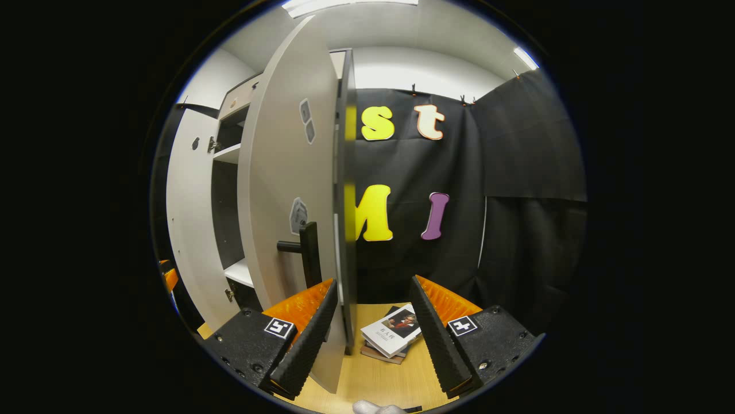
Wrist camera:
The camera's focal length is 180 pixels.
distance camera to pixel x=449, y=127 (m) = 0.798
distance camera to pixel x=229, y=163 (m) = 0.437
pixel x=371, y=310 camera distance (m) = 0.712
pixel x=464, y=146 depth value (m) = 0.820
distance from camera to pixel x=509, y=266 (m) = 0.661
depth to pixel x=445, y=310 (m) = 0.088
